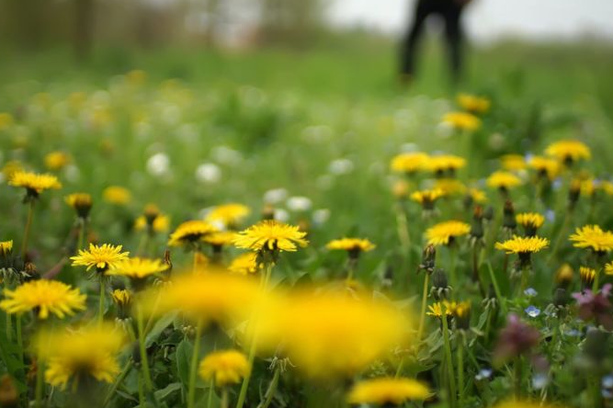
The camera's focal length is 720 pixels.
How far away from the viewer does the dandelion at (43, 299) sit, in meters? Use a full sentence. The dandelion at (43, 299) has a depth from the camera of 0.308 meters.
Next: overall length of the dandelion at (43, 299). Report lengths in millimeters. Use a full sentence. The overall length of the dandelion at (43, 299) works out to 37 millimeters.
